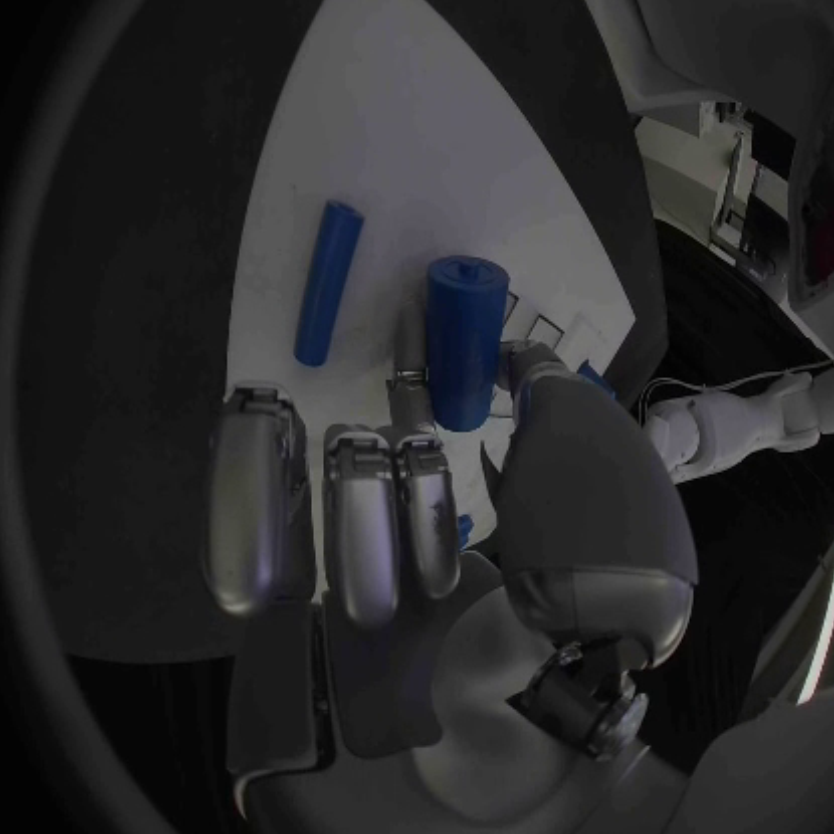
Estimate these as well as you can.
<question>Check the length of the blue cylinder located at <340, 228>. A rough figure will do. Reply in plain English.</question>
<answer>I'd put the blue cylinder located at <340, 228> at 50 mm.</answer>
